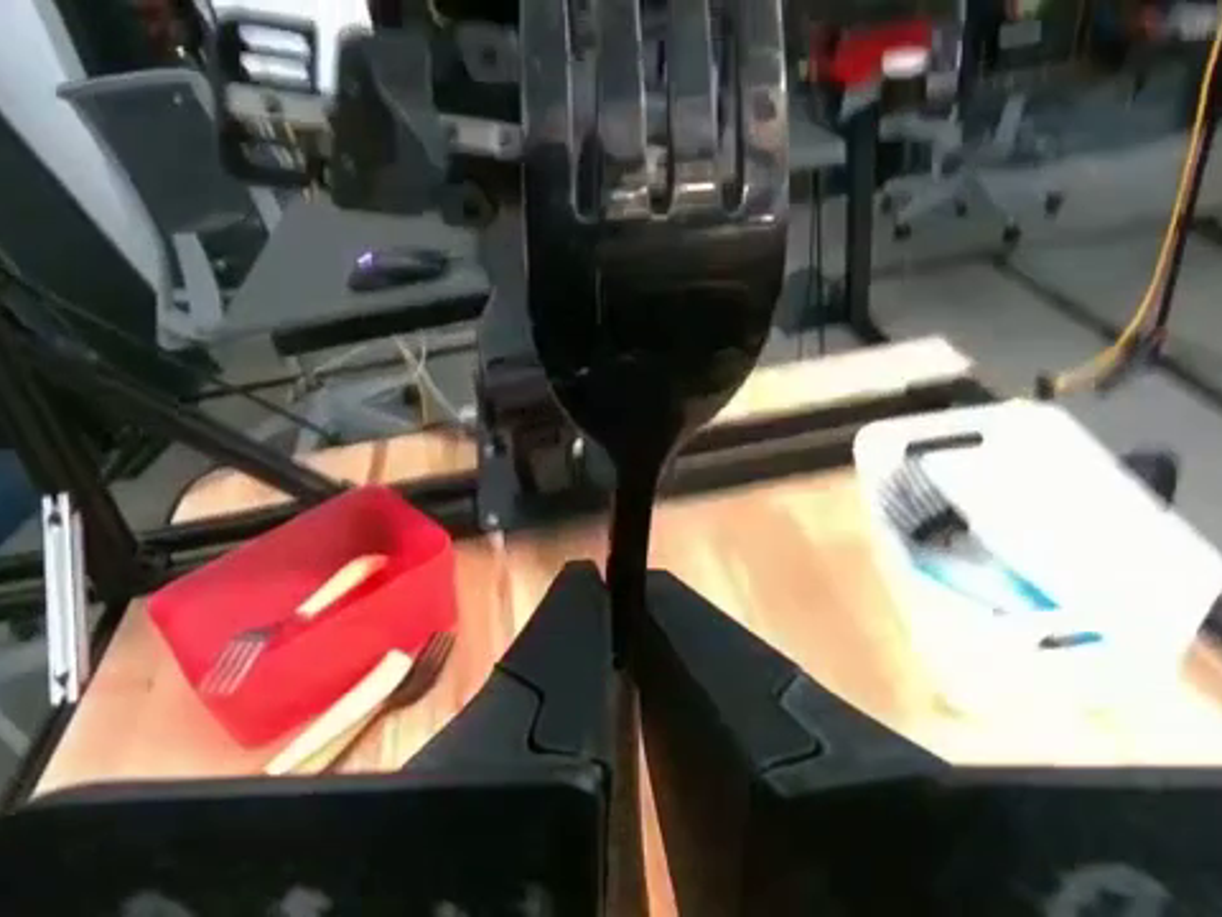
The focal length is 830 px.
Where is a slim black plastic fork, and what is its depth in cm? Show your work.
Position in the image: (655, 220)
Endpoints: (533, 330), (767, 326)
Size in the image = √((767 − 533)² + (330 − 326)²) = 234 px
Physical size ≈ 2.7 cm
Distance = focal length × physical size ÷ size in the image = 830 × 2.7 ÷ 234 = 9.6 cm
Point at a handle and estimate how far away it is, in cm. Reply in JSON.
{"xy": [388, 673], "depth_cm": 54.2}
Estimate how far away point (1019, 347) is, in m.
2.518
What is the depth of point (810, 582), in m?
0.574
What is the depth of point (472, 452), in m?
0.790
